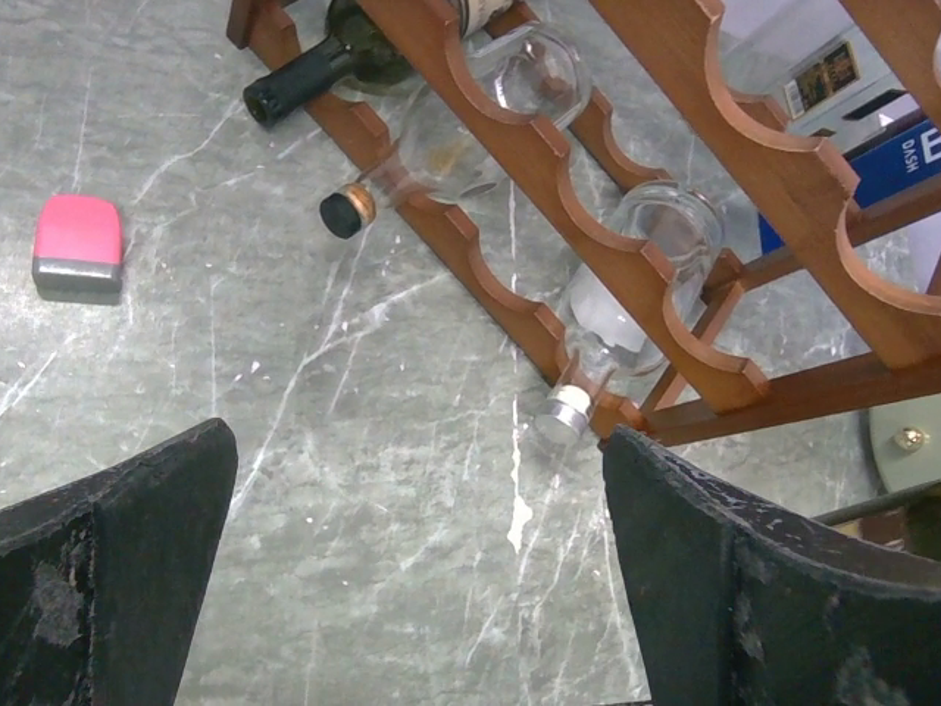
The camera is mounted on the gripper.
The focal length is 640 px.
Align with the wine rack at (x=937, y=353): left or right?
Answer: Right.
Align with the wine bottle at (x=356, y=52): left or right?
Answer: Left.
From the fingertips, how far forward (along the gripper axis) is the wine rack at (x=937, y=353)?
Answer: 10.8 centimetres.
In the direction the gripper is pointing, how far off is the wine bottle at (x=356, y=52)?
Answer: 36.0 centimetres.
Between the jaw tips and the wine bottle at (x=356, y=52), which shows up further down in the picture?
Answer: The jaw tips.
